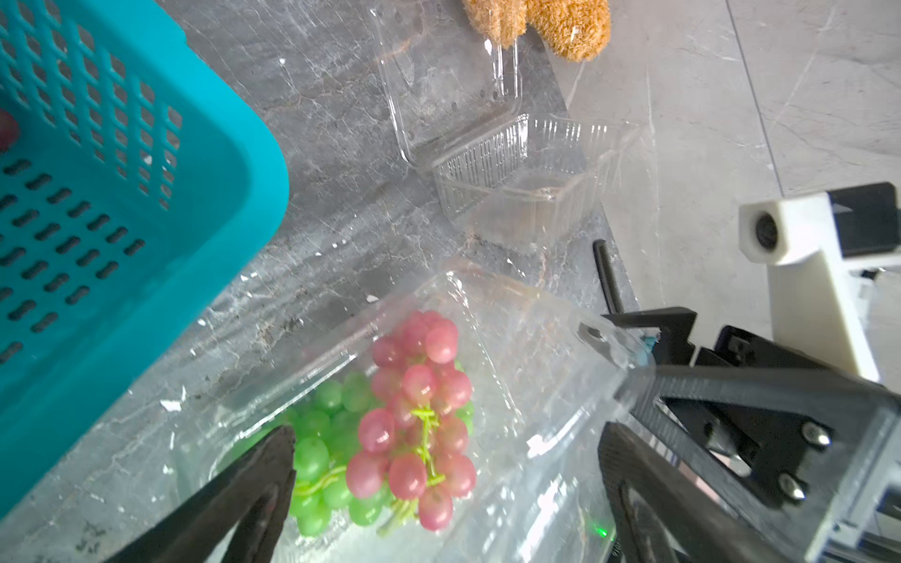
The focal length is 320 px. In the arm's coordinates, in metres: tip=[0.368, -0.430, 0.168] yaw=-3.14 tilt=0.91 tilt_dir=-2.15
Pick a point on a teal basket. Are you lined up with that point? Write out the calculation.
Teal basket: pixel (145, 172)
Where the gripper would land, going straight down: (337, 403)
Error right in the picture ≈ -0.102 m
Error up in the picture ≈ 0.106 m
Picture right, in the arm's axes = (cos(yaw), sin(yaw)) = (cos(-3.14), sin(-3.14)) = (-1.000, -0.002)
Picture up, in the arm's axes = (-sin(yaw), cos(yaw)) = (0.002, -1.000)
Move = error right × picture right + error up × picture up = -0.102 × (-1.000, -0.002) + 0.106 × (0.002, -1.000) = (0.102, -0.106) m
Goal = tip + move = (0.368, -0.430) + (0.102, -0.106) = (0.470, -0.536) m
Length of the move = √(0.102² + (-0.106)²) = 0.147 m
Lined up (within 0.02 m)? 0.147 ≥ 0.02, so no
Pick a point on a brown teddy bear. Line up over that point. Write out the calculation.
Brown teddy bear: pixel (570, 24)
Where the gripper would land, going straight down: (337, 403)
Error right in the picture ≈ 0.218 m
Error up in the picture ≈ 0.368 m
Picture right, in the arm's axes = (cos(yaw), sin(yaw)) = (cos(-3.14), sin(-3.14)) = (-1.000, -0.002)
Picture up, in the arm's axes = (-sin(yaw), cos(yaw)) = (0.002, -1.000)
Move = error right × picture right + error up × picture up = 0.218 × (-1.000, -0.002) + 0.368 × (0.002, -1.000) = (-0.217, -0.368) m
Goal = tip + move = (0.368, -0.430) + (-0.217, -0.368) = (0.151, -0.798) m
Length of the move = √((-0.217)² + (-0.368)²) = 0.427 m
Lined up before the move (within 0.02 m)? 0.427 ≥ 0.02, so no
